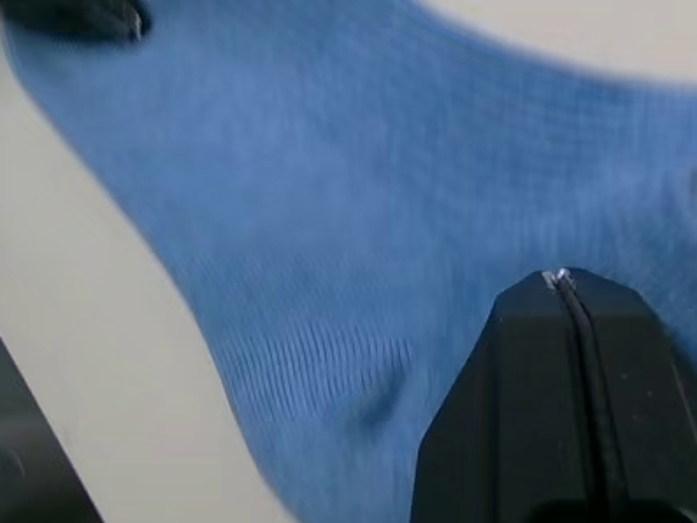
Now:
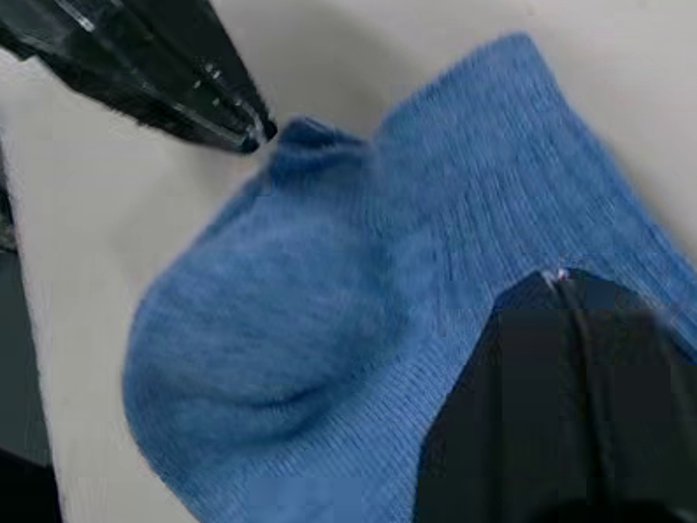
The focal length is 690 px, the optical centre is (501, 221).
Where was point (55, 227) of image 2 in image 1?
out of view
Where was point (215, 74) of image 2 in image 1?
moved
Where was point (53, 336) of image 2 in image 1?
out of view
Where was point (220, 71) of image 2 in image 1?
moved
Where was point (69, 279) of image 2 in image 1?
out of view
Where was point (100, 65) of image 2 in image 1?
moved
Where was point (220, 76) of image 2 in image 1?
moved
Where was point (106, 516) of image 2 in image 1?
out of view
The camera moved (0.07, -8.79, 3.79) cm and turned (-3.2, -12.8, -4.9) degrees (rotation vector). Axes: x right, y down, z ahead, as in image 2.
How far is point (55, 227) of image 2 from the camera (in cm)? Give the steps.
Same point in image 1: out of view, so can't triangulate
Estimated depth ≈ 21.5 cm
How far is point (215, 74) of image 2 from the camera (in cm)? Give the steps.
Same point in image 1: it moved, so can't triangulate
Estimated depth ≈ 11.8 cm
